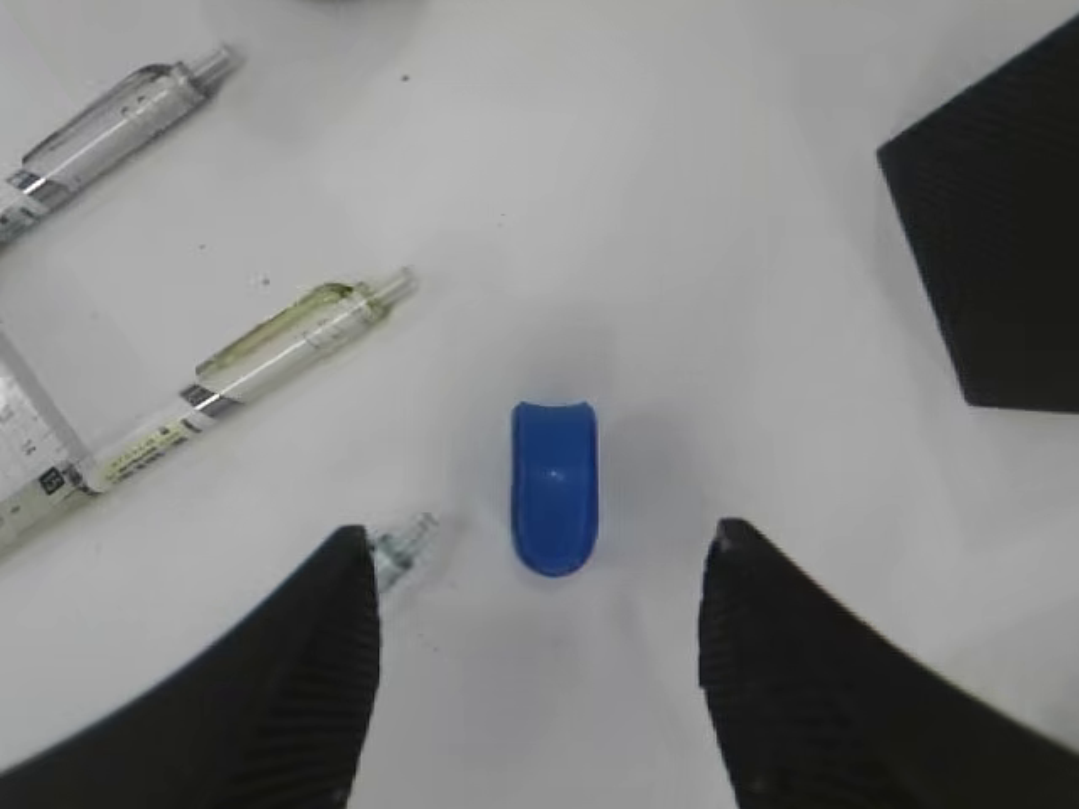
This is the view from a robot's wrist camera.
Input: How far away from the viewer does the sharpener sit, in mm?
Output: 182
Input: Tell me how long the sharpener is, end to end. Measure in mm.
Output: 39
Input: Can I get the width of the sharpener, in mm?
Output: 19
